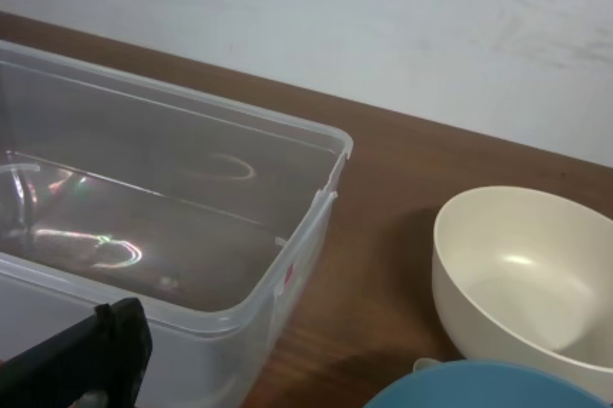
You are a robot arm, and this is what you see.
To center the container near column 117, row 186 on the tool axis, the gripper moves 21.9 centimetres to the left and 11.7 centimetres down.
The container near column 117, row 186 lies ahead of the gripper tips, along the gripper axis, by 27.3 centimetres.
